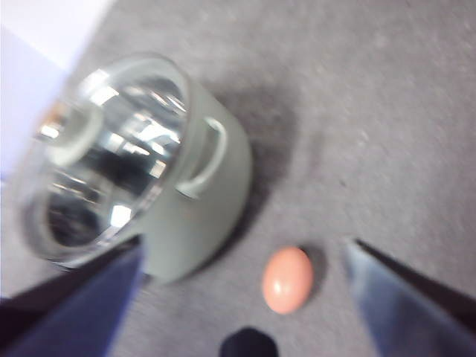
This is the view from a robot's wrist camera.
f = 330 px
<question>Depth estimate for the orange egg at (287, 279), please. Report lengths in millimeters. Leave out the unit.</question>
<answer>294</answer>
